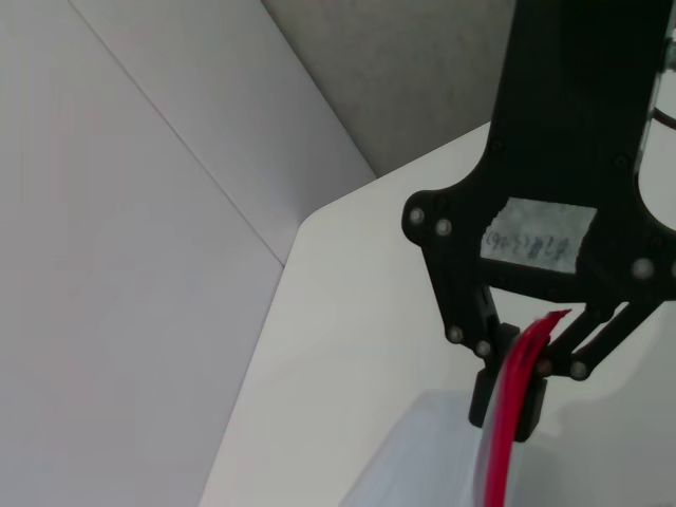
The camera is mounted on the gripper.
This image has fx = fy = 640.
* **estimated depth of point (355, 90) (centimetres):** 89
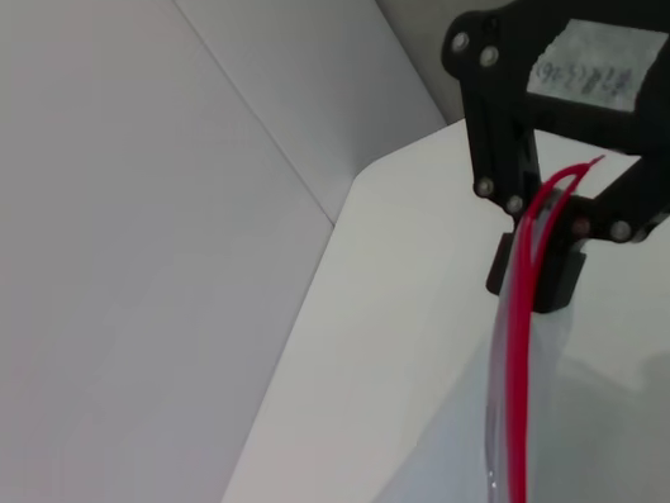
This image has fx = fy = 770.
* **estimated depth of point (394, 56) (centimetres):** 90
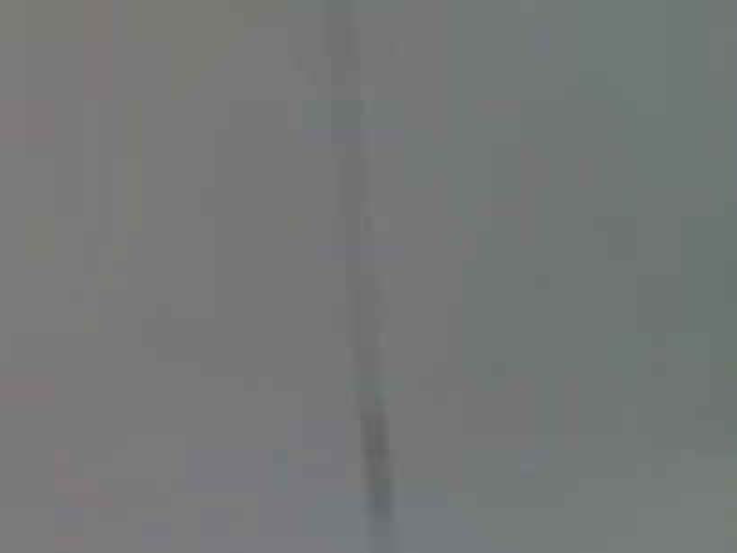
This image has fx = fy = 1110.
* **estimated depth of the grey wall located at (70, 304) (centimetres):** 34
